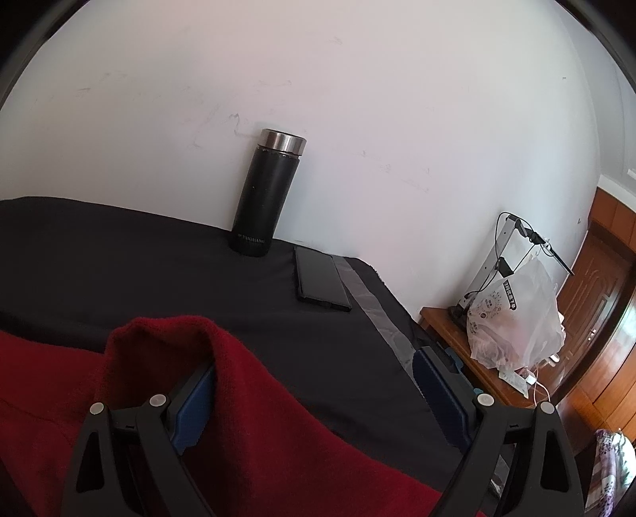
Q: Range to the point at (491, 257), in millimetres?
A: 683 millimetres
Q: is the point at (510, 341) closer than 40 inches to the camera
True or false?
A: True
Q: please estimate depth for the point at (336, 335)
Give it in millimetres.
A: 269 millimetres
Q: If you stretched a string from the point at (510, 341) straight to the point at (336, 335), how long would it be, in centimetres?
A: 60.1 centimetres
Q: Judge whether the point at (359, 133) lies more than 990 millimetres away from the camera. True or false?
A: False
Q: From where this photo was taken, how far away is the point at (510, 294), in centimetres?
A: 57.8 centimetres
